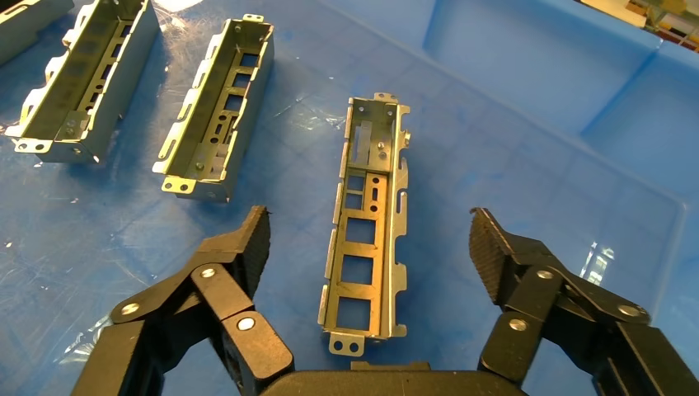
**In this picture, how far from the camera is the spot at 434,154?**
Approximately 22.2 cm.

**Are the camera and the spot at 656,205 separated by more than 10 cm? Return a boolean.**
True

**Estimate depth: the spot at 521,256.**
Approximately 11.6 cm.

**Depth reading at the spot at 682,116?**
Approximately 19.4 cm.

